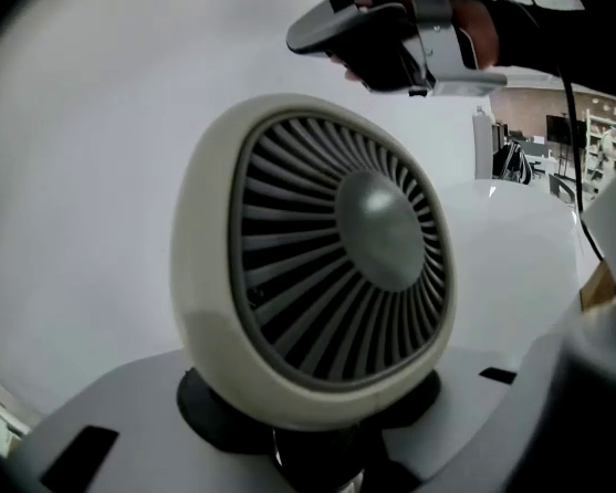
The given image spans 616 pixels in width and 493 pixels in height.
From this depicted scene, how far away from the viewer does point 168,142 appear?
0.763 ft

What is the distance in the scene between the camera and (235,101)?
25.5cm

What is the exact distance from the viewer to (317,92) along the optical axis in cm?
30.5

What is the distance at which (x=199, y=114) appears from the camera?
239 millimetres
